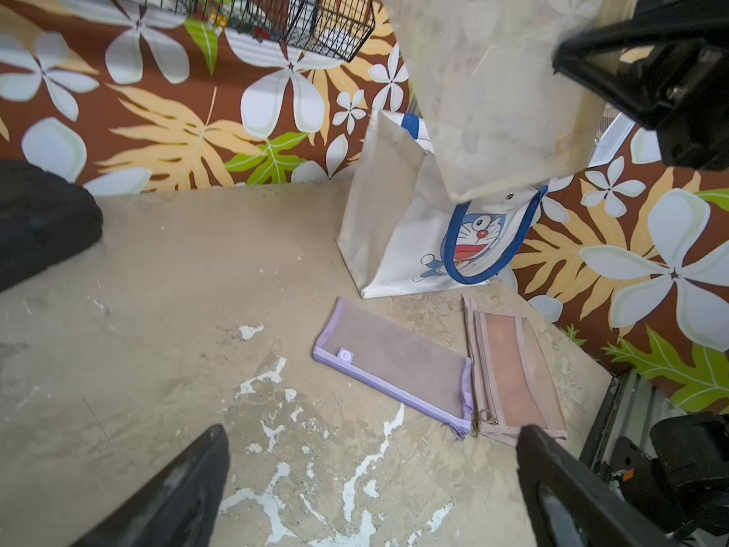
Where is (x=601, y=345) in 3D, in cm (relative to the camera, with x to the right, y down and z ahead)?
(50.2, 14.1, 63.2)

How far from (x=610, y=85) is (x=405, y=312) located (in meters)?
0.39

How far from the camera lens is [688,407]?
21.55 inches

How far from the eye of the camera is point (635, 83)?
0.18 meters

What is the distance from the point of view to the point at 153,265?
430 mm

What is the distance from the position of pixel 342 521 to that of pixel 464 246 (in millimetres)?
373

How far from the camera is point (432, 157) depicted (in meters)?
0.38

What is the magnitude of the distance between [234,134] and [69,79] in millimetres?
225

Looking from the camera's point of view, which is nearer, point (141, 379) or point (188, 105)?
point (141, 379)

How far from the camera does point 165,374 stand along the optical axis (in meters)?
0.34

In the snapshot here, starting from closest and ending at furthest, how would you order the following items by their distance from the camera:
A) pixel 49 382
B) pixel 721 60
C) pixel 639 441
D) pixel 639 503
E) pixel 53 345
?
pixel 721 60
pixel 49 382
pixel 53 345
pixel 639 503
pixel 639 441

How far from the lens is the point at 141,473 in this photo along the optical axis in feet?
0.90

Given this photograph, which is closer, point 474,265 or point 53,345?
point 53,345

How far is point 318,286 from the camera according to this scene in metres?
0.50

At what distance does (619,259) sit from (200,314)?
727 mm

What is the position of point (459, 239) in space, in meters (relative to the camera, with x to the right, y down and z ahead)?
(0.152, -0.050, 0.480)

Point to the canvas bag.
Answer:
[383, 227]

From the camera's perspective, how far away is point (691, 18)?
0.14 meters
